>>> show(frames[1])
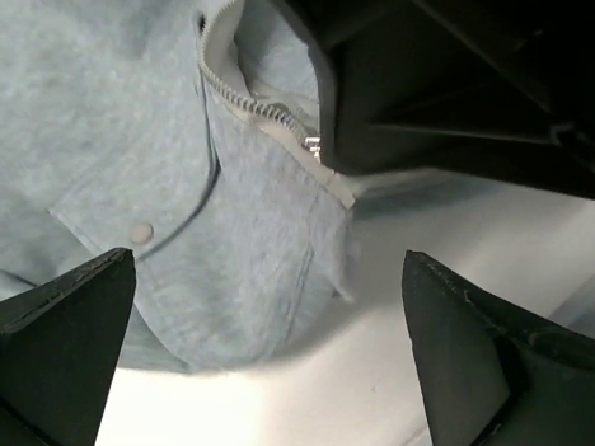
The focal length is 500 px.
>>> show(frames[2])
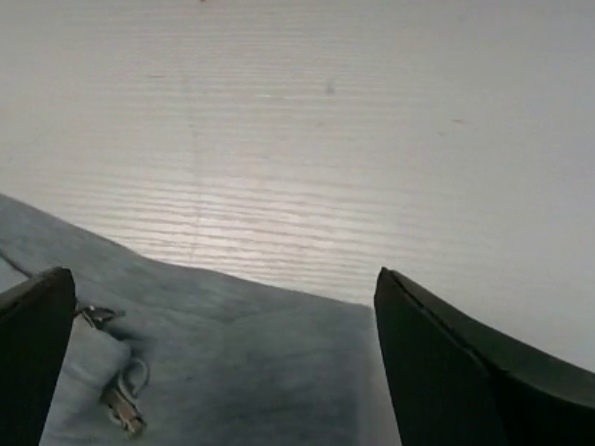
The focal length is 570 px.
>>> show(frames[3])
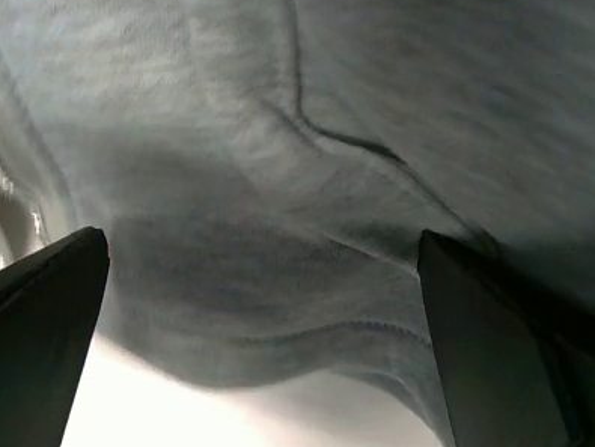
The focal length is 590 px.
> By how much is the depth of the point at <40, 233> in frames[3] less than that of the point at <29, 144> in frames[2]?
0.103 m
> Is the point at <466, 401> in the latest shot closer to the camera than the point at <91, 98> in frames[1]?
Yep
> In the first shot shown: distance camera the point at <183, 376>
0.332 m
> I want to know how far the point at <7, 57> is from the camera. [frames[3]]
0.141 m
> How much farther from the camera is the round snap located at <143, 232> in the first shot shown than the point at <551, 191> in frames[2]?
0.043 m
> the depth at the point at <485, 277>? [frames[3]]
0.111 m
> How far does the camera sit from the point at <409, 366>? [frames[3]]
0.155 m
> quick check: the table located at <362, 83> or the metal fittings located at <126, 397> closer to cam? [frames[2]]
The metal fittings
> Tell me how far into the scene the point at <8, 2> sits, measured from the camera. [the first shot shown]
0.316 m
